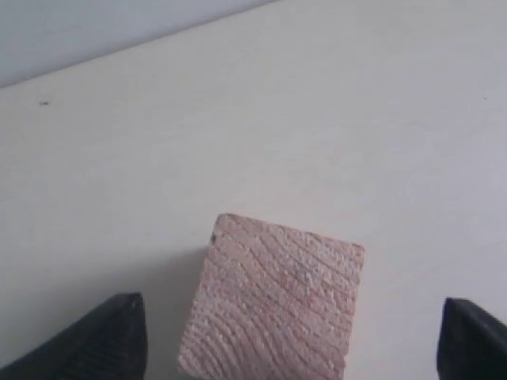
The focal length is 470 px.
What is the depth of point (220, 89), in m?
0.221
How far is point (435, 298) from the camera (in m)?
0.207
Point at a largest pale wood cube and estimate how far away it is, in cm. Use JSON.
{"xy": [271, 321], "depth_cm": 14.4}
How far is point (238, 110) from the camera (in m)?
0.220
